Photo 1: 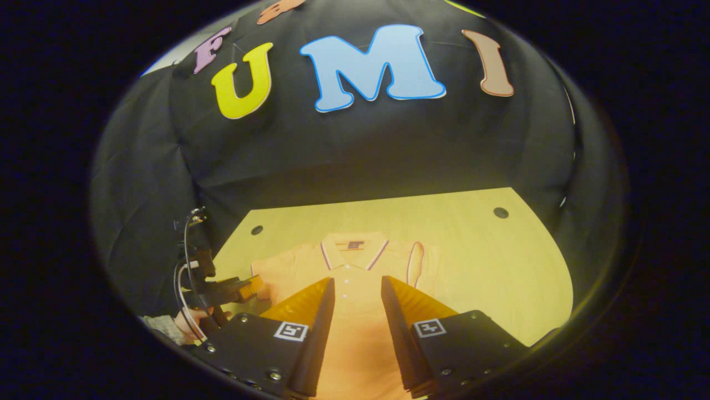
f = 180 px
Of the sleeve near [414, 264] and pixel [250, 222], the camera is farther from pixel [250, 222].
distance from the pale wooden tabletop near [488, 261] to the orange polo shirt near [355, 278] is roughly 0.321 meters
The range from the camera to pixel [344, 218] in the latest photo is 0.579 meters.
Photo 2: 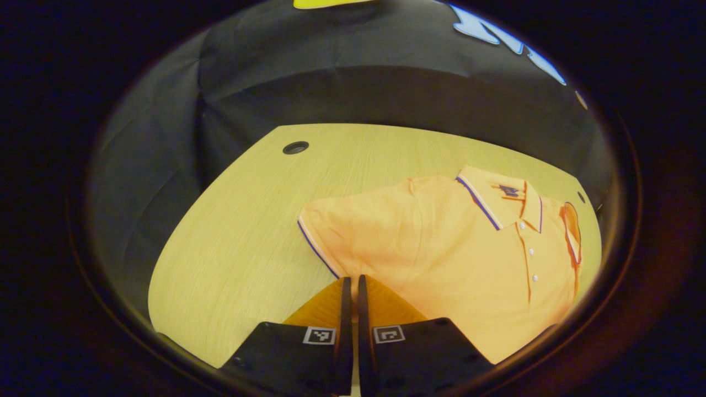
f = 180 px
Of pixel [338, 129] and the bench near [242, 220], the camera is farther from pixel [338, 129].
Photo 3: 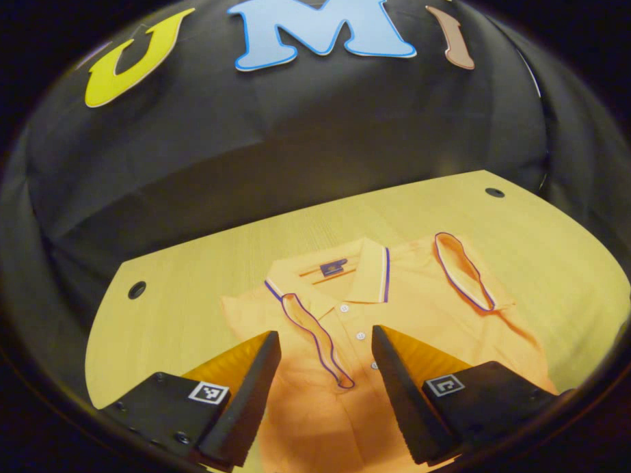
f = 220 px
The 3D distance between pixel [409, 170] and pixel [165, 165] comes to 0.559 meters.
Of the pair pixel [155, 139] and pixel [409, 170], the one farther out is pixel [409, 170].
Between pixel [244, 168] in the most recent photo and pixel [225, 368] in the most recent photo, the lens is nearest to pixel [225, 368] in the most recent photo.
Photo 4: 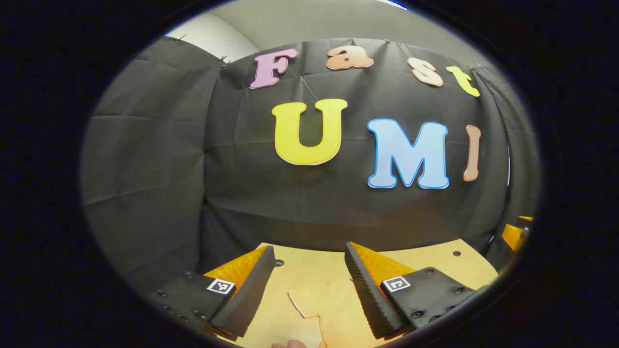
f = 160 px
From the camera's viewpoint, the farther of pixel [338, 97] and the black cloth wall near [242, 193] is the black cloth wall near [242, 193].
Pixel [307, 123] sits 0.666 meters from the camera.
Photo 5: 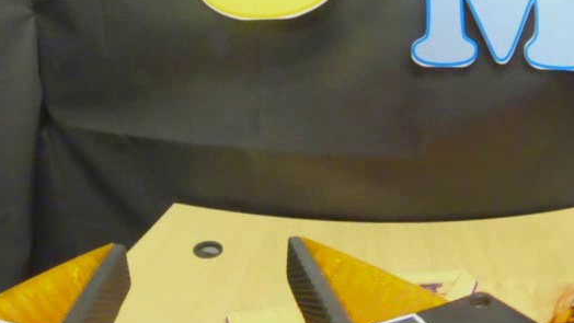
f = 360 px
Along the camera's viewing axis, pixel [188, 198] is 0.815 meters out.
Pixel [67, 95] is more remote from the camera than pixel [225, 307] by 0.201 meters.
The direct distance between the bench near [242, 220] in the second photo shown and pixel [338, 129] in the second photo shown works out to 0.323 meters.
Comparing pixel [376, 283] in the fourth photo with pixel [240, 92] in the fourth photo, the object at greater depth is pixel [240, 92] in the fourth photo.
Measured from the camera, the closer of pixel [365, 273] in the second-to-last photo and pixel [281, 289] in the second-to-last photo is pixel [365, 273] in the second-to-last photo.
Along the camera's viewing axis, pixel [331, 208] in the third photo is 0.452 meters out.
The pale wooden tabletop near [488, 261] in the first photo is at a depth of 0.314 meters.
